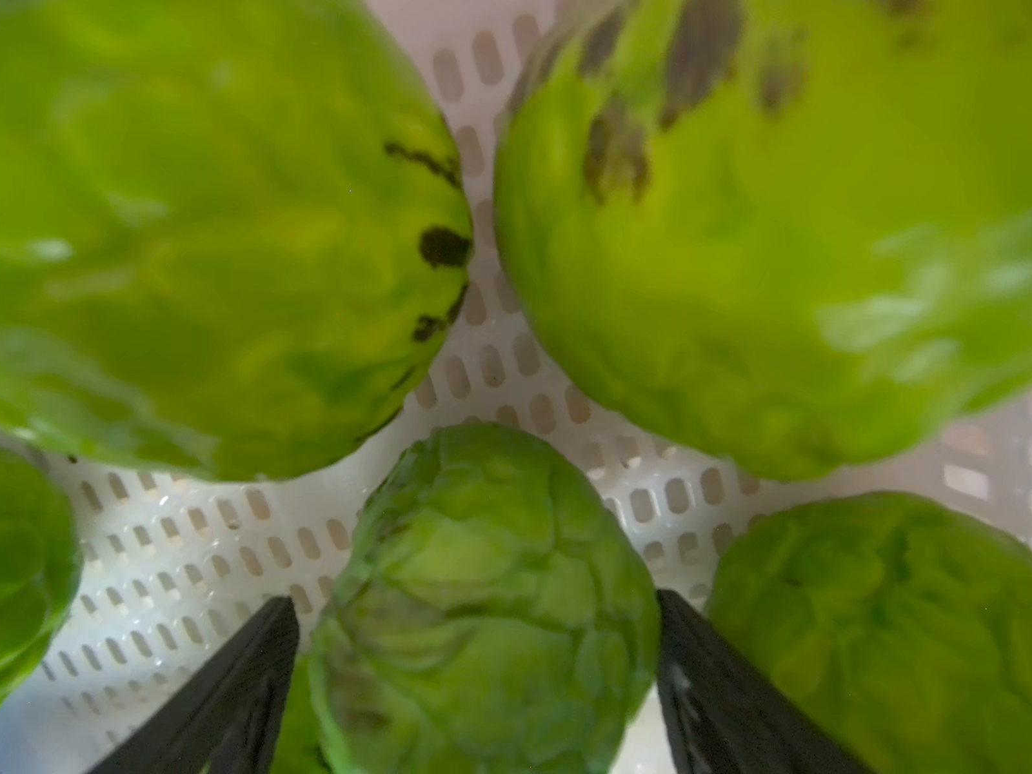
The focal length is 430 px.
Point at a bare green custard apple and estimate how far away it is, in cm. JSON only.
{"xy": [483, 656], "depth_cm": 6.1}
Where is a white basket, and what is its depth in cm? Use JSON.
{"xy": [191, 549], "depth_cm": 13.4}
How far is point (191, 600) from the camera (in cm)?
13.8
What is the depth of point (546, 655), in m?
0.064
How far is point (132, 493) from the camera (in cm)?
13.2
